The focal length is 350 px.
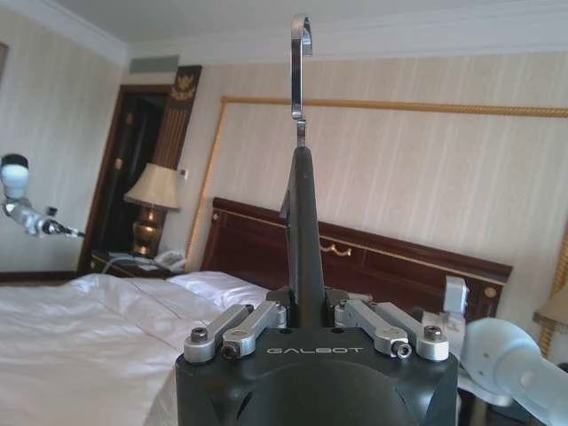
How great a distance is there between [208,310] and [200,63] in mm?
2275

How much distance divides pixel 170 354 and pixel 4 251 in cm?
284.8

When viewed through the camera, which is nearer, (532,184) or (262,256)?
(532,184)

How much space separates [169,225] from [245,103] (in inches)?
47.81

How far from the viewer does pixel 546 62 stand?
173.1cm

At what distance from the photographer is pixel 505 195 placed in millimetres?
1753

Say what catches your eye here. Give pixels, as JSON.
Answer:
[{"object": "hanger", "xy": [303, 223]}]

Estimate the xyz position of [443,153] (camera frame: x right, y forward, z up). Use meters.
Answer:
(0.873, 1.931, 0.361)

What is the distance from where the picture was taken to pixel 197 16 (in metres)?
2.681

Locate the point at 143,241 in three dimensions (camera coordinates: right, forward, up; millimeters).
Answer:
(-1125, 2752, -188)

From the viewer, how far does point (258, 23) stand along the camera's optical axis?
258.8 centimetres

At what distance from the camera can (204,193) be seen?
2.816m

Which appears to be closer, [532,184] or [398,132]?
[532,184]

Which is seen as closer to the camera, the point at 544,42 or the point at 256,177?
the point at 544,42

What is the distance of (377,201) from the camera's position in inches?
82.15

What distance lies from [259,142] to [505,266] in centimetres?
175.0

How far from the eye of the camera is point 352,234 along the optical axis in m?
2.080

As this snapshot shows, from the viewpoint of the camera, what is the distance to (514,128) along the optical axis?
5.796ft
